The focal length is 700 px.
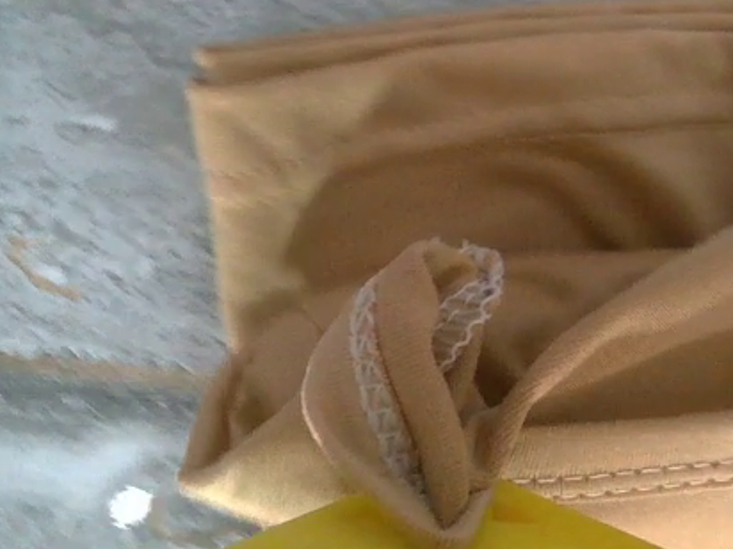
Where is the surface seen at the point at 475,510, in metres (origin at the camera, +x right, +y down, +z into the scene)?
(0.012, 0.027, 0.078)

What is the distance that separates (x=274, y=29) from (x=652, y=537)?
0.338 ft

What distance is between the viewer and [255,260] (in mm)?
130

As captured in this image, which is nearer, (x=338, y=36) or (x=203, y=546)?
(x=338, y=36)

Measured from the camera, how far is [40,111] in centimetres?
12.5

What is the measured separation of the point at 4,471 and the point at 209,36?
3.65 inches

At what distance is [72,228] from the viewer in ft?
0.430

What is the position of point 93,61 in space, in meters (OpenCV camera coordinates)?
(-0.047, -0.037, 0.124)

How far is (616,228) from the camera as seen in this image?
0.127 m

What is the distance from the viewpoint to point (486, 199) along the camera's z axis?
12.7 cm

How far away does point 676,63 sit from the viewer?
0.119 metres

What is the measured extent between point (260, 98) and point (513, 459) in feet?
0.237

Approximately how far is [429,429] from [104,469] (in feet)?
0.293

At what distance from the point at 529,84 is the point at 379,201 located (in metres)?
0.034

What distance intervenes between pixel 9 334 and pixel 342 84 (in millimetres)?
77

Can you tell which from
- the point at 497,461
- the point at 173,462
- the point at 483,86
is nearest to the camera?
the point at 497,461

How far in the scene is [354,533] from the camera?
7.5 centimetres

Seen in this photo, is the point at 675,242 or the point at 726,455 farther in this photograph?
the point at 675,242

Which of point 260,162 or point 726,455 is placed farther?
point 260,162

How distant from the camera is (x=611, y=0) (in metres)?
0.123

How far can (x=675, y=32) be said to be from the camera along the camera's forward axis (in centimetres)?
11.8

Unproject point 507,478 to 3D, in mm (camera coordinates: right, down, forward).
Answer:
(19, 27, 93)

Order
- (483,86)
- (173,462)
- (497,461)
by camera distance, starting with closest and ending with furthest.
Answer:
(497,461) → (483,86) → (173,462)
